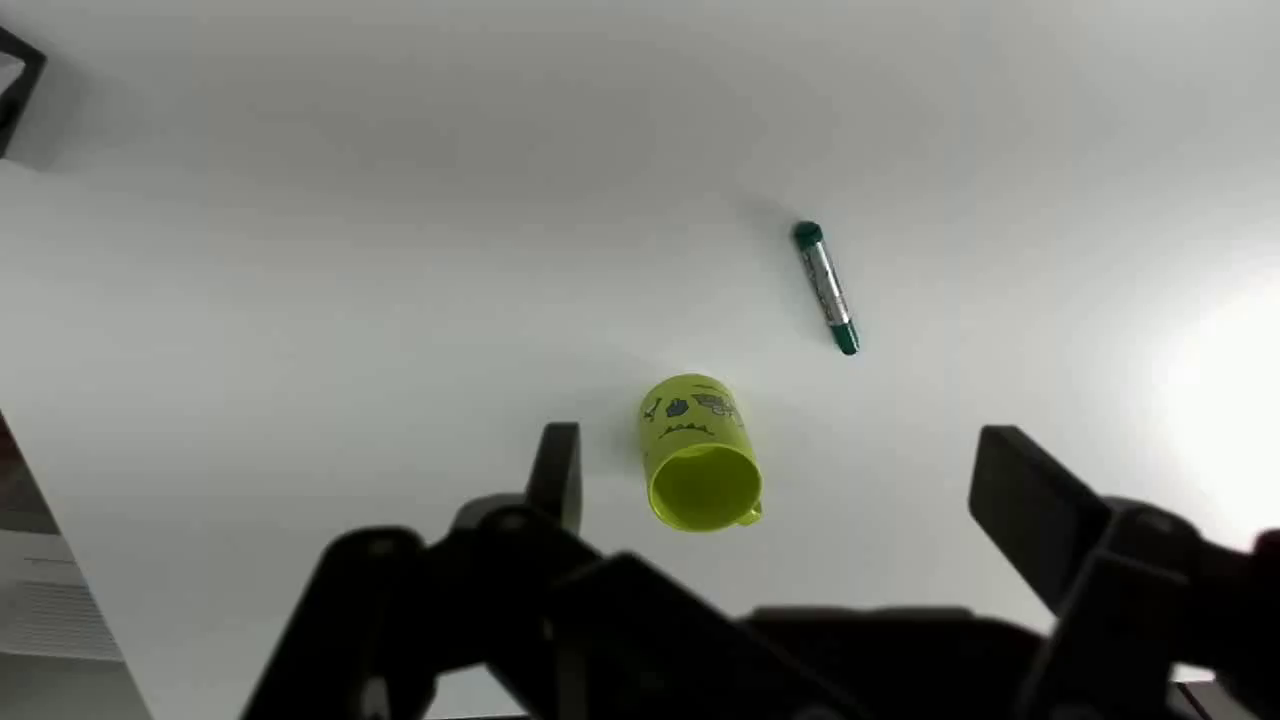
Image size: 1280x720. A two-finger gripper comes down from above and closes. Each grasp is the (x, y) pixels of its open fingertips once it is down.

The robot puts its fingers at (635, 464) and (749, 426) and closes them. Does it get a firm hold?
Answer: Yes

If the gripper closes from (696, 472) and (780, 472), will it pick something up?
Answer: Yes

